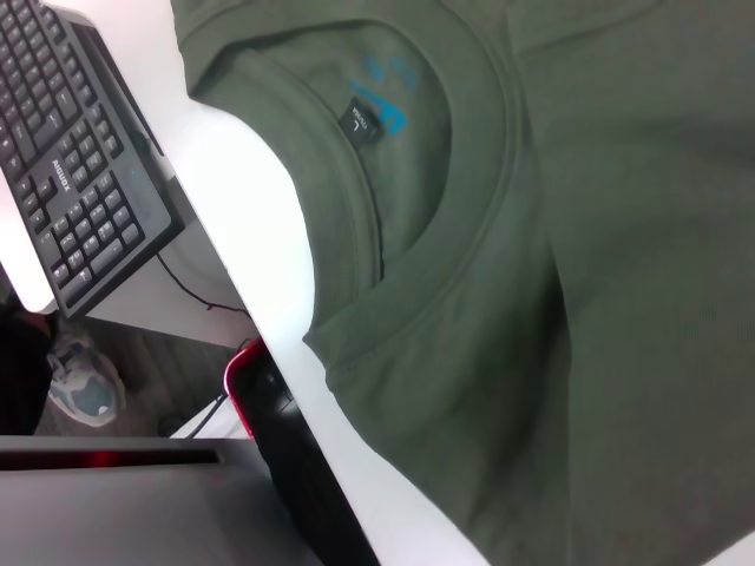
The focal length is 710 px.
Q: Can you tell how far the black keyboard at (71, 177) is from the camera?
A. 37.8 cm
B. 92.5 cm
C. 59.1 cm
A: C
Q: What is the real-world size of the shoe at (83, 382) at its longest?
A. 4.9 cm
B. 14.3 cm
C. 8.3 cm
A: B
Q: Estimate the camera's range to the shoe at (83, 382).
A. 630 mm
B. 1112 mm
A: B
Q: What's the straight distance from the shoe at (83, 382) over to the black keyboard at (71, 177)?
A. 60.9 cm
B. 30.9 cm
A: A
